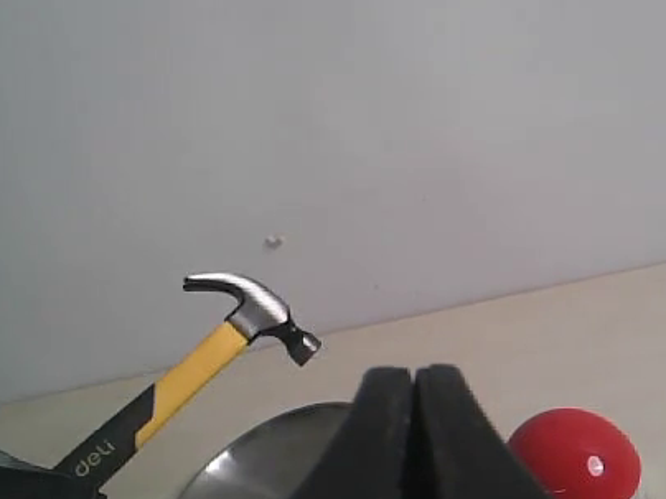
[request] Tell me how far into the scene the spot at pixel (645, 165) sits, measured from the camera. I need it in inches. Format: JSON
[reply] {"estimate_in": 27.7}
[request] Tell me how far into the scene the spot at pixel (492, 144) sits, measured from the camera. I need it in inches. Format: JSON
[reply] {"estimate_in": 28.8}
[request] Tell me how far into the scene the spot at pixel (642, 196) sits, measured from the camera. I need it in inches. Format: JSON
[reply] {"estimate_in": 28.4}
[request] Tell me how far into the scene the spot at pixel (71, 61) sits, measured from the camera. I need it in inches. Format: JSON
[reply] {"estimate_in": 31.0}
